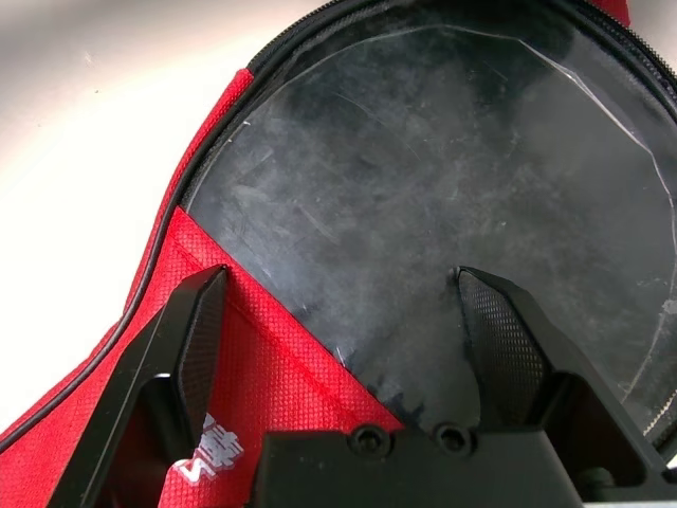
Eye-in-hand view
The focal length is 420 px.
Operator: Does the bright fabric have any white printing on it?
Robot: Yes, there is a white printed mark on the red fabric.
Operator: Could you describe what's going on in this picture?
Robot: A black gripper is positioned over a red and black item with a rounded, shiny dark panel and a zipper along its edge. The item rests on a pale, smooth surface, and the red fabric has a white printed mark on it.
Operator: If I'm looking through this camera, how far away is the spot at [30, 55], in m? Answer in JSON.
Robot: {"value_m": 0.150}
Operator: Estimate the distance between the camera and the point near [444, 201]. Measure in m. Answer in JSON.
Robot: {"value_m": 0.136}
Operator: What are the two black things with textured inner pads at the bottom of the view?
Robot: The gripper's fingers
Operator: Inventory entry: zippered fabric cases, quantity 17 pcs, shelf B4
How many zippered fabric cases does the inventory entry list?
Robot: 17 pcs
